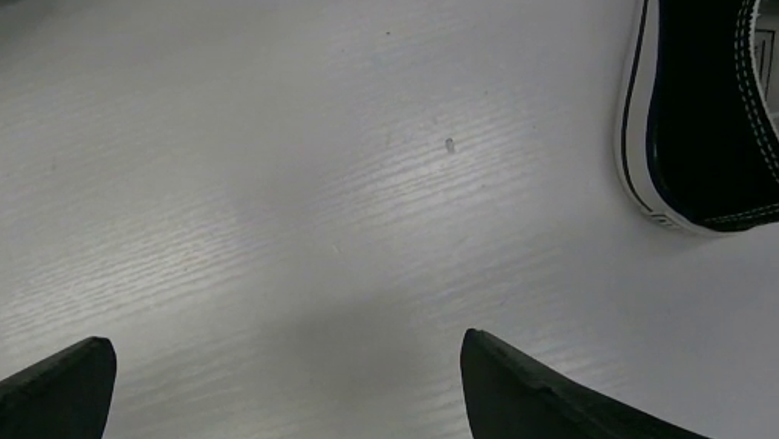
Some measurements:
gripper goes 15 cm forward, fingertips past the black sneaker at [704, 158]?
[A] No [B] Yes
B
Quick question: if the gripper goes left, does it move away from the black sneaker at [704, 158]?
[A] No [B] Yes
B
